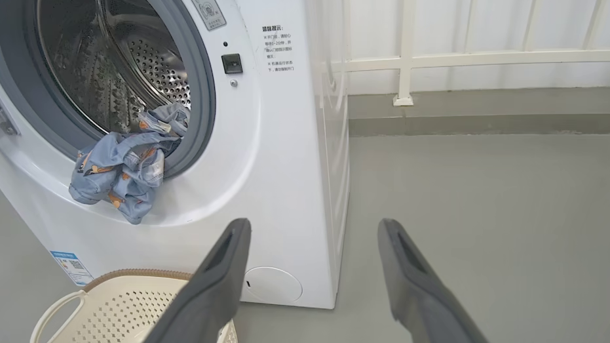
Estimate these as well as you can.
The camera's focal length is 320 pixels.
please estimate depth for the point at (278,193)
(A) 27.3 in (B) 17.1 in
B
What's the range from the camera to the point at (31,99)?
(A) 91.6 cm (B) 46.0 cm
B
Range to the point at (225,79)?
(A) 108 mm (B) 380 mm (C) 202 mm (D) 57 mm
B
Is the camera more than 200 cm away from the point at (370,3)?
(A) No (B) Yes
A
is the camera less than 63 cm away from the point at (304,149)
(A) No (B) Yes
B
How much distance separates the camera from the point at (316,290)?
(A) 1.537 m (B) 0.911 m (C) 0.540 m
C
